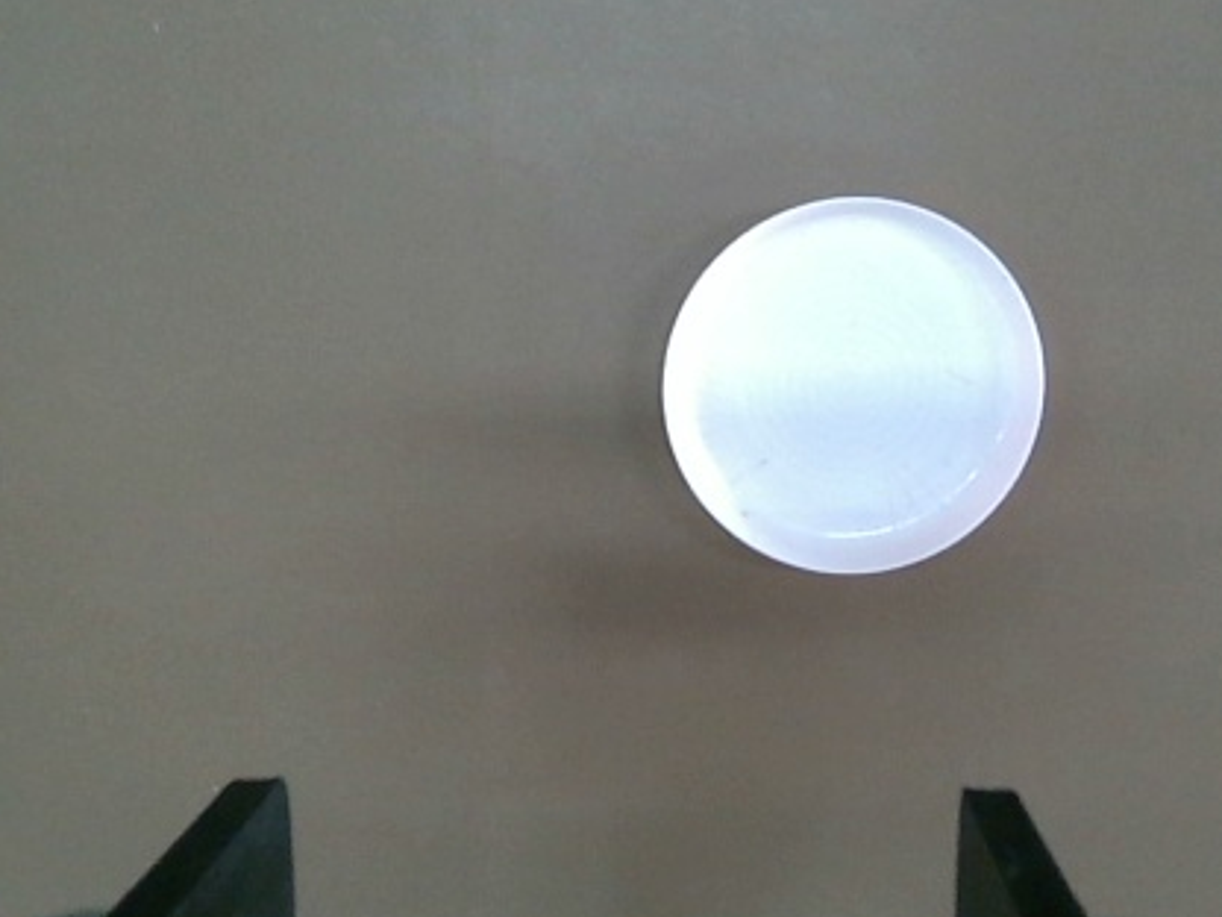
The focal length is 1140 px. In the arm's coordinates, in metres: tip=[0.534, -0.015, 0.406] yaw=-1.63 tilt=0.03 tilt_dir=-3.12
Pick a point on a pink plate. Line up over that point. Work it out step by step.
Pink plate: pixel (853, 386)
Where the gripper would land: (677, 404)
Error right in the picture ≈ 0.087 m
Error up in the picture ≈ 0.006 m
Picture right, in the arm's axes = (cos(yaw), sin(yaw)) = (cos(-1.63), sin(-1.63)) = (-0.059, -0.998)
Picture up, in the arm's axes = (-sin(yaw), cos(yaw)) = (0.998, -0.059)
Move = error right * picture right + error up * picture up = 0.087 * (-0.059, -0.998) + 0.006 * (0.998, -0.059) = (0.001, -0.087) m
Target = tip + move = (0.534, -0.015) + (0.001, -0.087) = (0.535, -0.102) m
Distance to move = sqrt(0.001^2 + (-0.087)^2) = 0.087 m
Already lined up (within 0.02 m)? 0.087 >= 0.02, so no
